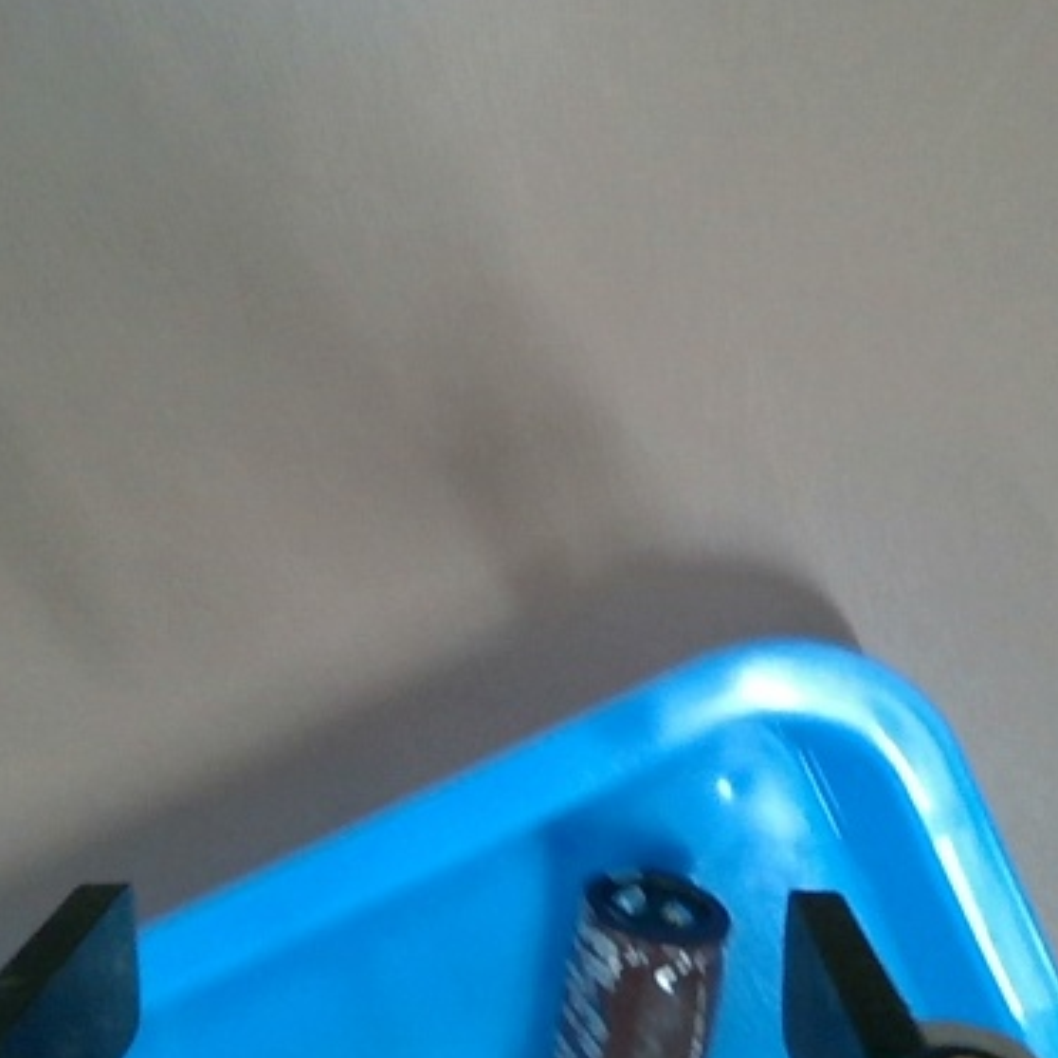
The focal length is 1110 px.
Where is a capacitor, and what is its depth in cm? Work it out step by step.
Pixel: (632, 1036)
Endpoints: (557, 1028), (706, 1050)
Size in the image = sqrt((706 - 557)^2 + (1050 - 1028)^2) = 151 px
True size: about 2.9 cm
Depth = focal length * true size / size in the image = 1110 * 2.9 / 151 = 21.3 cm
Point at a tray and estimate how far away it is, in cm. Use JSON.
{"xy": [351, 1036], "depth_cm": 23.3}
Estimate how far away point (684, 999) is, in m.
0.204
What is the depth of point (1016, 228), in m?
0.211
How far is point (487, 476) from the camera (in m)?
0.216
